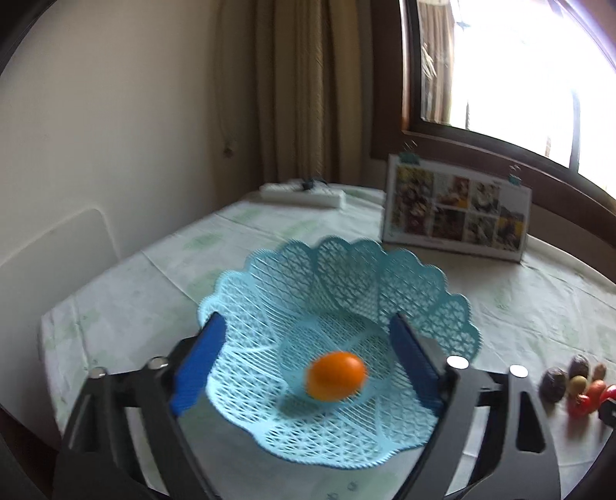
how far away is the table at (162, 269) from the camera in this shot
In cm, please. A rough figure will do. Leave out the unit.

30

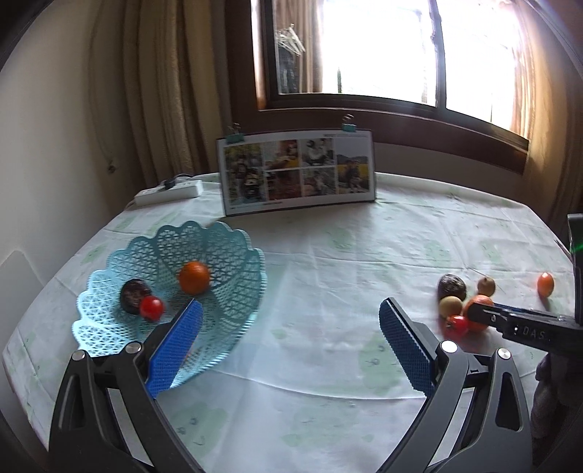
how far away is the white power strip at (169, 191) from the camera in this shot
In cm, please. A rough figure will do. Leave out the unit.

48

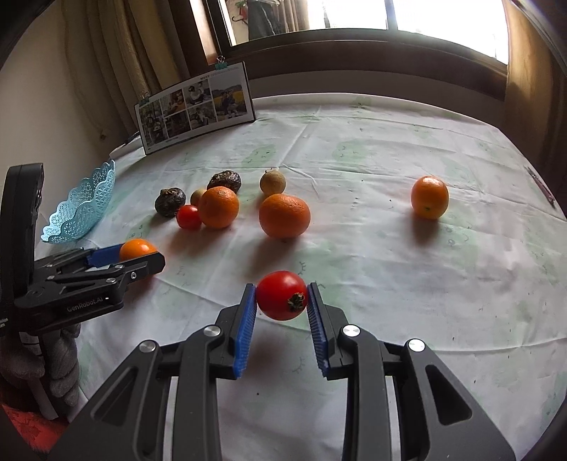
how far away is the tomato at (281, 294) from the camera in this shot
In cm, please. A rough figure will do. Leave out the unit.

11

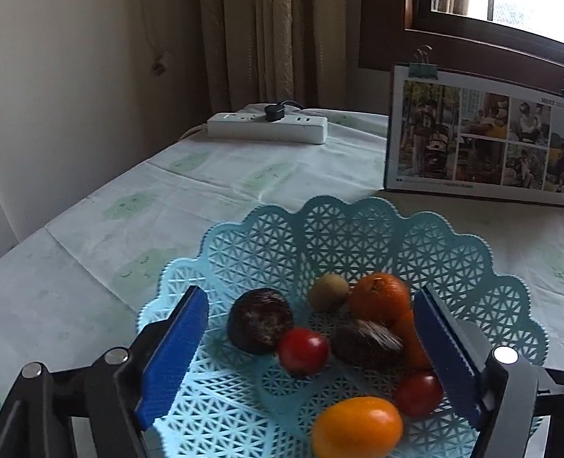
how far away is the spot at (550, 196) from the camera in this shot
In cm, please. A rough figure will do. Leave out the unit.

30

